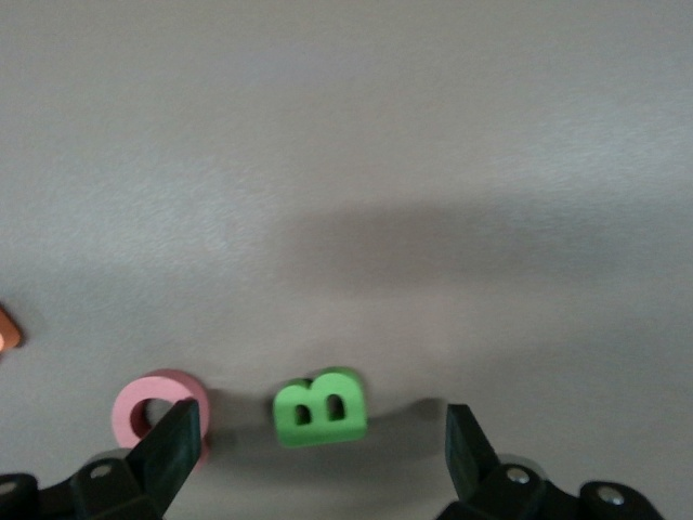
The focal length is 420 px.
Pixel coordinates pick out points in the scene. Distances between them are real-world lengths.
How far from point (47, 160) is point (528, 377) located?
0.191 meters

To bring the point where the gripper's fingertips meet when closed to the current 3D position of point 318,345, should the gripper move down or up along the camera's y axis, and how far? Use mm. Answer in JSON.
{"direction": "up", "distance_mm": 33}

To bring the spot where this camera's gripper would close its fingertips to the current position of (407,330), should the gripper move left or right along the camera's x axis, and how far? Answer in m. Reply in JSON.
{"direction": "right", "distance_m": 0.031}

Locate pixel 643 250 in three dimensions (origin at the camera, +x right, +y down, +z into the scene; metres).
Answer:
(0.104, -0.005, 0.148)

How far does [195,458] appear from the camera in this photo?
14.7cm

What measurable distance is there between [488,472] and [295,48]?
0.146 meters

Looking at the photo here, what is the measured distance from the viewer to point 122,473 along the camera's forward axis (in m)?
0.104

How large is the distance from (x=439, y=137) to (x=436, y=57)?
1.05 inches

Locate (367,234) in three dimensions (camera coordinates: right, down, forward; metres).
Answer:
(0.006, -0.011, 0.149)

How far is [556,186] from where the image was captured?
146 mm

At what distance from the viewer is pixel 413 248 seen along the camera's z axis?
0.149 meters

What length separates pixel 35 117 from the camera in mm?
148

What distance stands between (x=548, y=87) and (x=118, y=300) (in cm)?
17.0

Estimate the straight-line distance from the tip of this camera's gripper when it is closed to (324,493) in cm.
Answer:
2.5

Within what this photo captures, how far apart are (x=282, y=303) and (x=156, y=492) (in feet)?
0.222

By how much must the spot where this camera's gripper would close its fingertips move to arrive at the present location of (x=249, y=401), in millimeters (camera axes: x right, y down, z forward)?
(-27, -12, -9)

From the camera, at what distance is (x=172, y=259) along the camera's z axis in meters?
0.151

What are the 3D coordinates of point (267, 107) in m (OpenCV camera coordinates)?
(-0.029, -0.055, 0.146)

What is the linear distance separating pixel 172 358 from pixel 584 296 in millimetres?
151

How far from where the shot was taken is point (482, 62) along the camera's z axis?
0.143m

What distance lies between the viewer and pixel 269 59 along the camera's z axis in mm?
144

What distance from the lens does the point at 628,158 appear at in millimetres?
145
